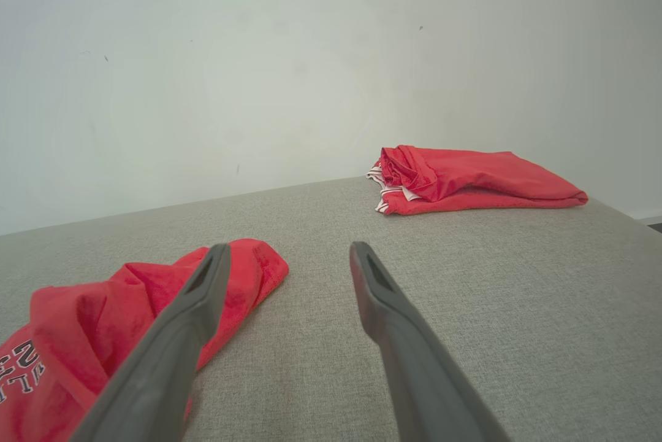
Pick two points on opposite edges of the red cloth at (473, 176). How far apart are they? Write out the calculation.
True span ~ 19.8 cm
Endpoints: (384, 181), (553, 173)
Span in the image = sqrt((553 - 384)**2 + (181 - 173)**2) = 169 px
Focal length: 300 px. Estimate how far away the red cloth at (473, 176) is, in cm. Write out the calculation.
Depth = focal length * true span / span in the image = 300 * 19.8 / 169 = 35.1 cm
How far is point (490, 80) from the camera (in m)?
0.558
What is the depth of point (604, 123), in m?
0.590
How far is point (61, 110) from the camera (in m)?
0.577
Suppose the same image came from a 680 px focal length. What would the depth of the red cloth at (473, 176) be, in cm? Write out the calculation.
Depth = focal length * true span / span in the image = 680 * 19.8 / 169 = 79.7 cm
